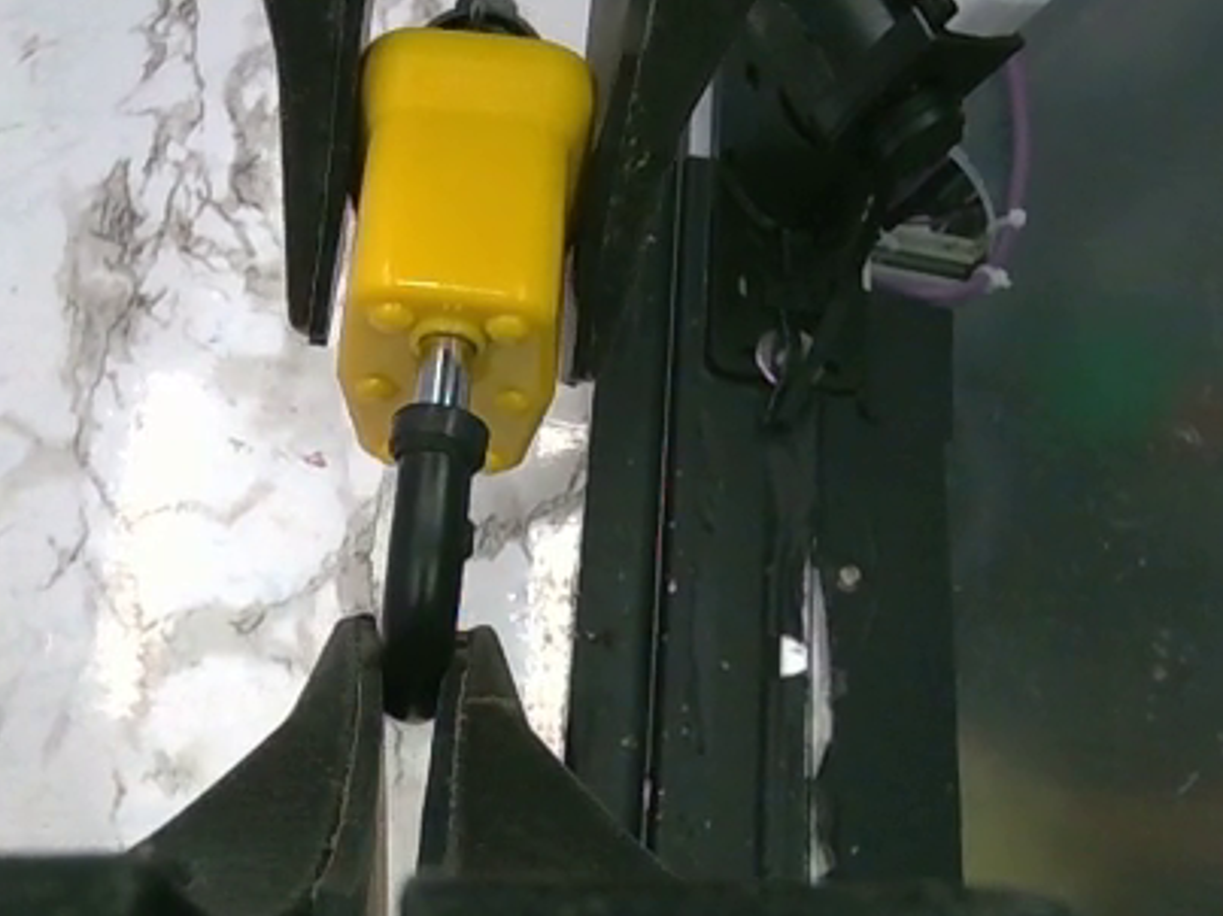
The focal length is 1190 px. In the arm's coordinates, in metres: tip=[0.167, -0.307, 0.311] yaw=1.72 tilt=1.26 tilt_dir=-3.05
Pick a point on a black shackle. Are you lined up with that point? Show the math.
Black shackle: at (417, 553)
Going straight down, the gripper lands at: (424, 652)
Offset right in the image ≈ -0.005 m
Offset up in the image ≈ 0.003 m
Image right, in the arm's axes = (cos(yaw), sin(yaw)) = (cos(1.72), sin(1.72)) = (-0.149, 0.989)
Image up, in the arm's axes = (-sin(yaw), cos(yaw)) = (-0.989, -0.149)
Move = offset right × image right + offset up × image up = -0.005 × (-0.149, 0.989) + 0.003 × (-0.989, -0.149) = (-0.002, -0.005) m
New position = tip + move = (0.167, -0.307) + (-0.002, -0.005) = (0.165, -0.312) m
Length of the move = √((-0.002)² + (-0.005)²) = 0.005 m
Lined up (within 0.02 m)? 0.005 < 0.02, so yes
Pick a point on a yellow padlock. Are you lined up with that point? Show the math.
Yellow padlock: at (465, 216)
Going straight down, the gripper lands at: (424, 652)
Offset right in the image ≈ -0.001 m
Offset up in the image ≈ 0.038 m
Image right, in the arm's axes = (cos(yaw), sin(yaw)) = (cos(1.72), sin(1.72)) = (-0.149, 0.989)
Image up, in the arm's axes = (-sin(yaw), cos(yaw)) = (-0.989, -0.149)
Move = offset right × image right + offset up × image up = -0.001 × (-0.149, 0.989) + 0.038 × (-0.989, -0.149) = (-0.037, -0.007) m
New position = tip + move = (0.167, -0.307) + (-0.037, -0.007) = (0.130, -0.314) m
Length of the move = √((-0.037)² + (-0.007)²) = 0.038 m
Lined up (within 0.02 m)? 0.038 ≥ 0.02, so no
